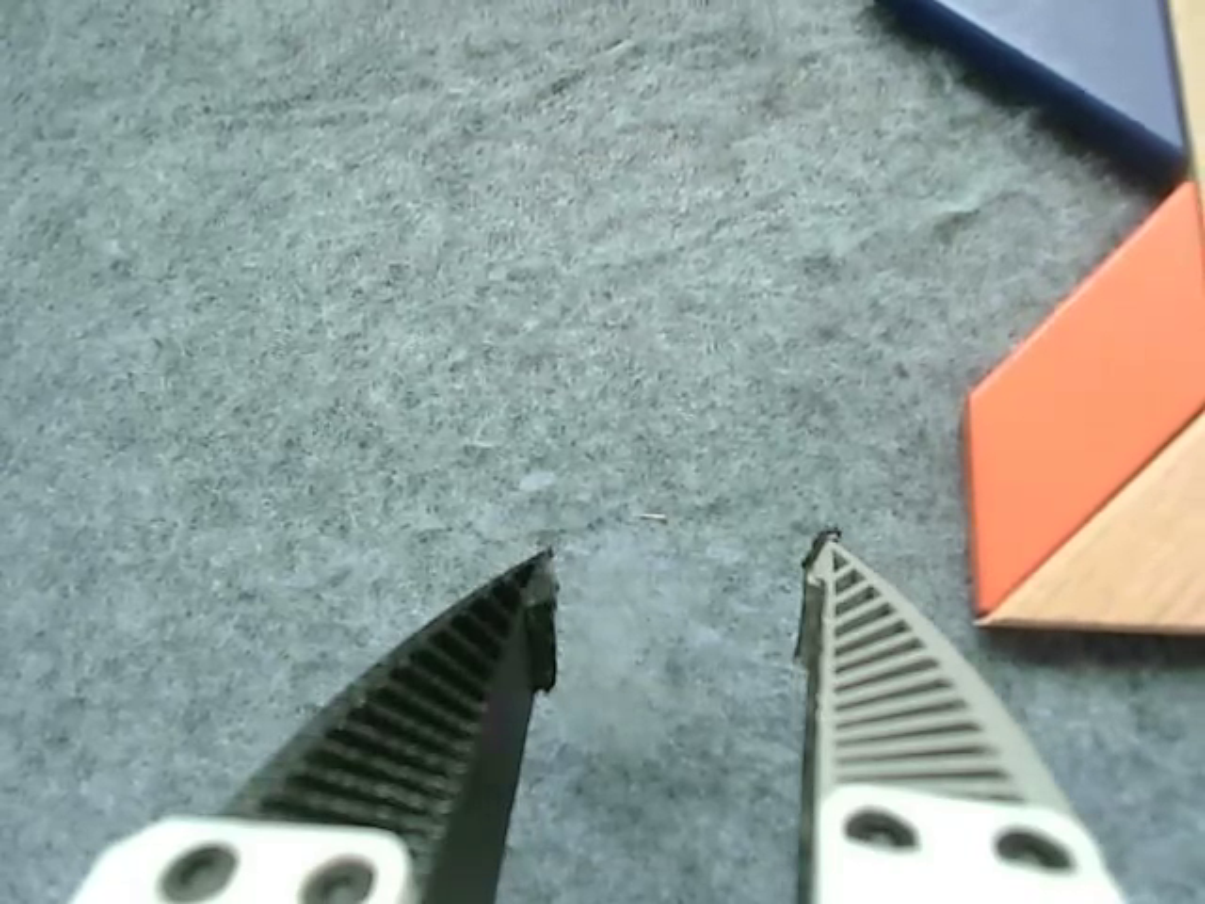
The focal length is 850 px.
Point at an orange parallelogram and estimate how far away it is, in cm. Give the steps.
Pixel: (1098, 390)
Opposite edges: (1028, 342), (1148, 462)
Apparent span = √((1148 − 1028)² + (462 − 342)²) = 170 px
Actual span ≈ 2.4 cm
Depth = focal length × actual span ÷ apparent span = 850 × 2.4 ÷ 170 = 12.0 cm
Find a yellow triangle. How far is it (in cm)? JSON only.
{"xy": [1126, 573], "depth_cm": 12.4}
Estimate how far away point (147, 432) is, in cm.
18.7
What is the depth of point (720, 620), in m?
0.146
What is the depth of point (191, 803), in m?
0.165
